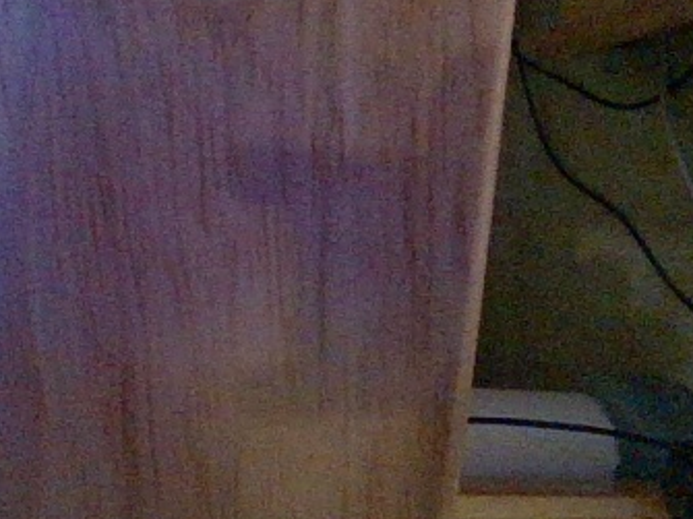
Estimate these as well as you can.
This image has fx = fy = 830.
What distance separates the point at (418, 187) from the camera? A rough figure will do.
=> Roughly 7 cm
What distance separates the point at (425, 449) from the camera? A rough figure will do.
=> Roughly 7 cm
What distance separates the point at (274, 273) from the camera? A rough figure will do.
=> Roughly 7 cm
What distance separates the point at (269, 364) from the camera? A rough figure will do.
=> Roughly 7 cm
